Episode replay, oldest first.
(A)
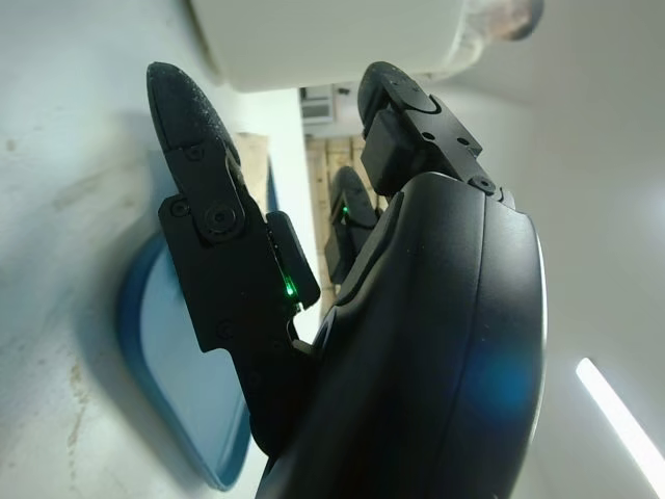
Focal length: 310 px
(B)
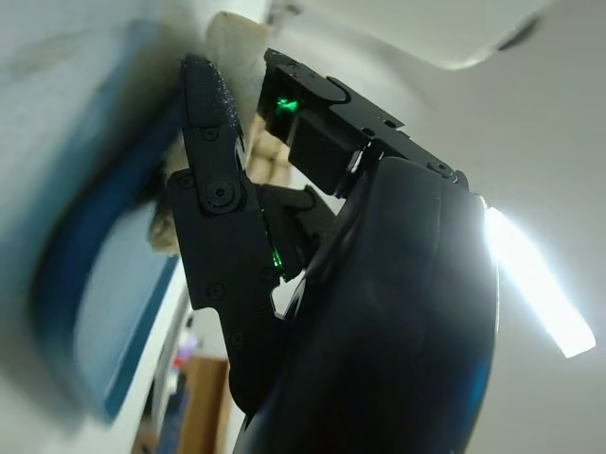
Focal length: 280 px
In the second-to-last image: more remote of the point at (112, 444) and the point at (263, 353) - the point at (112, 444)
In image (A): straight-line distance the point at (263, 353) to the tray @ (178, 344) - 11.7 cm
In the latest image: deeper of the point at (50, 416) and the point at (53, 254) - the point at (50, 416)
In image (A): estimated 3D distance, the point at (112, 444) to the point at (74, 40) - 16.2 cm
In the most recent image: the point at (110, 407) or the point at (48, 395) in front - the point at (48, 395)
